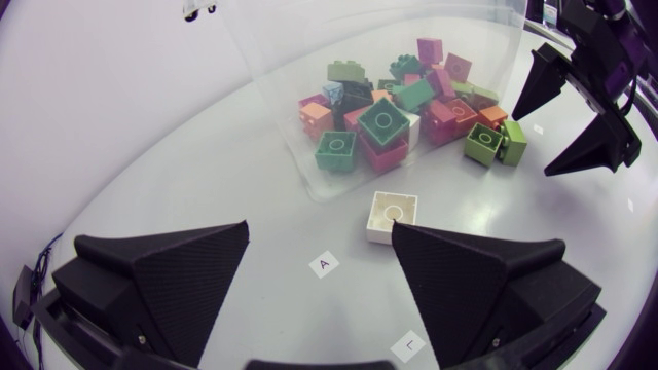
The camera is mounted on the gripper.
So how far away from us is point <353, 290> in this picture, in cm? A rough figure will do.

14 centimeters

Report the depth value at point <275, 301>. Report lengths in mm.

144 millimeters

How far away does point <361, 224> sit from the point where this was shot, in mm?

174 millimeters

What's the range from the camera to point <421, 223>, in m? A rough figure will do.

0.16 meters

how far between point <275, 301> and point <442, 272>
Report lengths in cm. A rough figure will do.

13 centimeters

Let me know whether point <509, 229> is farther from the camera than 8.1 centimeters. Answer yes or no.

Yes

